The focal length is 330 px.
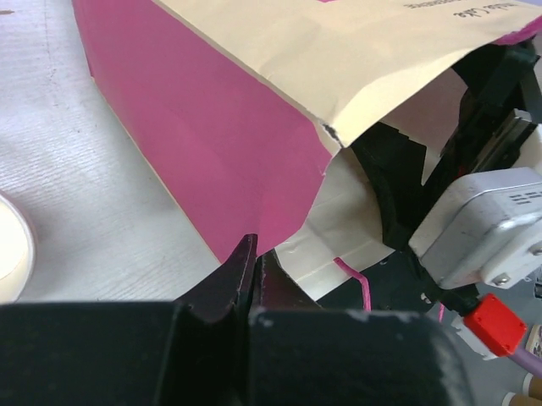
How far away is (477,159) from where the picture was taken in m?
0.17

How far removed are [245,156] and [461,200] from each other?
79 mm

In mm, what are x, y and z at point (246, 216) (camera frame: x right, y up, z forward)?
(-10, -4, 139)

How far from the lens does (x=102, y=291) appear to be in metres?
0.29

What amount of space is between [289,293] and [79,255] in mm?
264

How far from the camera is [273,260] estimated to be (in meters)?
0.11

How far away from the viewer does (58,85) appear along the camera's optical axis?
0.28 meters

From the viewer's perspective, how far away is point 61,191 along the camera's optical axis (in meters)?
0.28

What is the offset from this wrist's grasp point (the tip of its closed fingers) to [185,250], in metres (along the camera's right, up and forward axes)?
(-0.079, -0.027, 0.184)

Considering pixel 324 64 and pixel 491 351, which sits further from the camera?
pixel 491 351

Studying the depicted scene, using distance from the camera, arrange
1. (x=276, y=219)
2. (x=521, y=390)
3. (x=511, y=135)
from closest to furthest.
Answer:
(x=276, y=219), (x=511, y=135), (x=521, y=390)

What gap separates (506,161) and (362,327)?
0.534ft

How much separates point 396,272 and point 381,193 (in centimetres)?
30.6

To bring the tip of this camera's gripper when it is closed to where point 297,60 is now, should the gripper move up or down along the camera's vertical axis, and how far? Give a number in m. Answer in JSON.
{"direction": "up", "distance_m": 0.060}

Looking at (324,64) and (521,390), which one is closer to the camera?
(324,64)

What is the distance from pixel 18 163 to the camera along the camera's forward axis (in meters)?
0.27

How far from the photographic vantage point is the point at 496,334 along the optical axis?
0.432ft

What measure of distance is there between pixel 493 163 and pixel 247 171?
12.0cm

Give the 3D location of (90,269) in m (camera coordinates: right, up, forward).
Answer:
(-0.157, -0.055, 0.290)

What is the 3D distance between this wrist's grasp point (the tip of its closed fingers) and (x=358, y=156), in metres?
0.13

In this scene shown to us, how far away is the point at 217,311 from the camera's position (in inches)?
2.76

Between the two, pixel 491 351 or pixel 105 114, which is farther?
pixel 105 114

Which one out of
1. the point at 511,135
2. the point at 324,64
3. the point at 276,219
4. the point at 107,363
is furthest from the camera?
the point at 511,135

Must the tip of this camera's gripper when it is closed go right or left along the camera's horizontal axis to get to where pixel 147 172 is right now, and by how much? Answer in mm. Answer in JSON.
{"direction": "left", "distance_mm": 111}

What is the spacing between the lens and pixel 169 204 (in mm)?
326

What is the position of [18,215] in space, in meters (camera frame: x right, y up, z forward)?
(-0.140, -0.005, 0.183)
